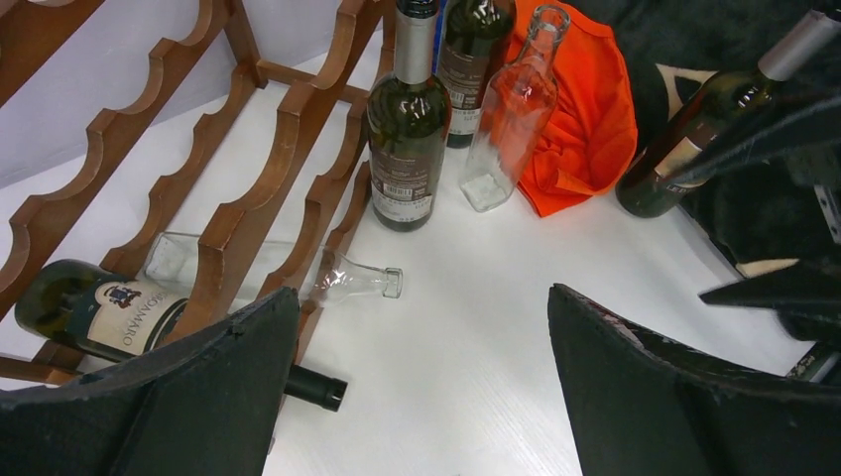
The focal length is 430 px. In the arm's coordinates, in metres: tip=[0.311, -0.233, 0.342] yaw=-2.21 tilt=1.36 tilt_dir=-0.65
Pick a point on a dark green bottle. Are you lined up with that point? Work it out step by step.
Dark green bottle: at (89, 307)
Spot straight below the gripper: (402, 402)
Gap right in the picture ≈ -0.272 m
Gap up in the picture ≈ 0.063 m
Picture right, in the arm's axes = (cos(yaw), sin(yaw)) = (cos(-2.21), sin(-2.21)) = (-0.597, -0.803)
Picture up, in the arm's axes = (-sin(yaw), cos(yaw)) = (0.803, -0.597)
Move = gap right × picture right + gap up × picture up = -0.272 × (-0.597, -0.803) + 0.063 × (0.803, -0.597) = (0.213, 0.181) m
New position = tip + move = (0.311, -0.233) + (0.213, 0.181) = (0.524, -0.052) m
Distance to move = √(0.213² + 0.181²) = 0.280 m
Lined up (within 0.02 m)? 0.280 ≥ 0.02, so no
